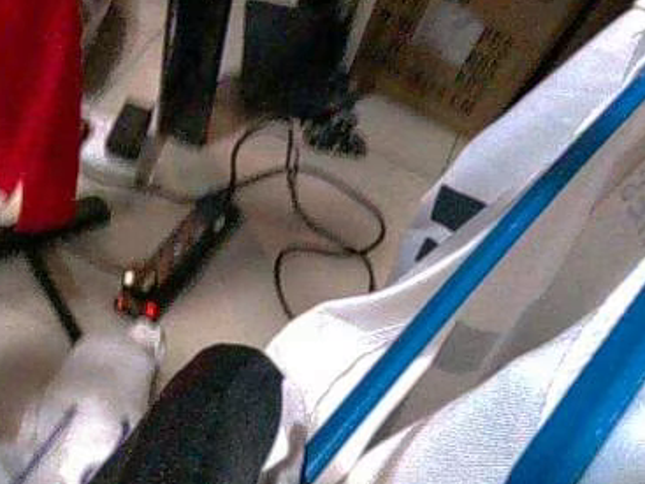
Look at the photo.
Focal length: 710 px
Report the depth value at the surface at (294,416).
10.6 centimeters
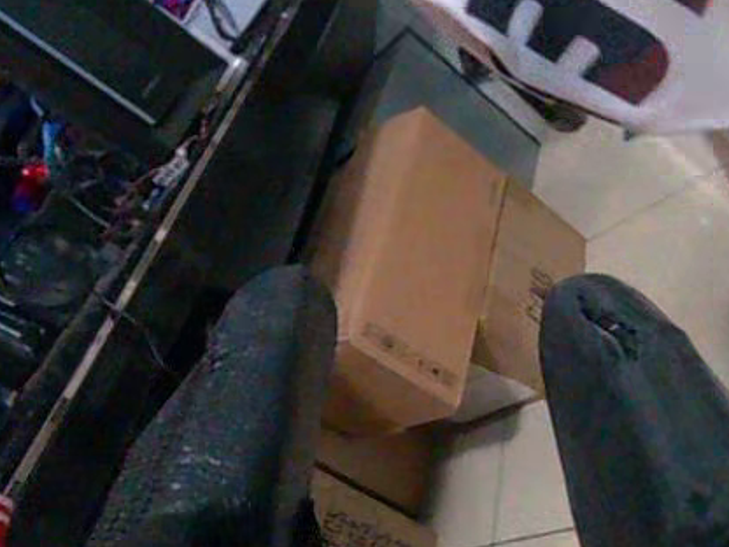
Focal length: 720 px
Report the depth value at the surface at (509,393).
118.9 centimeters
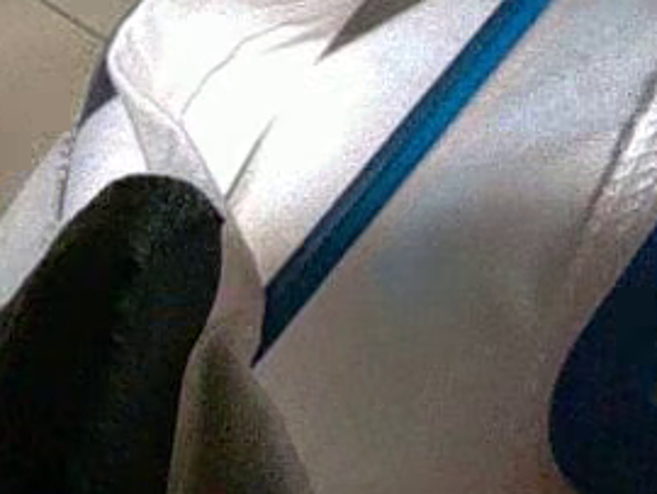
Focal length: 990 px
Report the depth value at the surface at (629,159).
10.2 centimeters
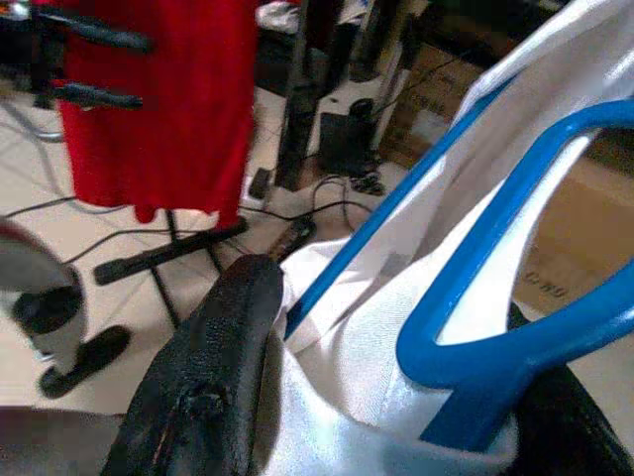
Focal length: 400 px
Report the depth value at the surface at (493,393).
5.7 centimeters
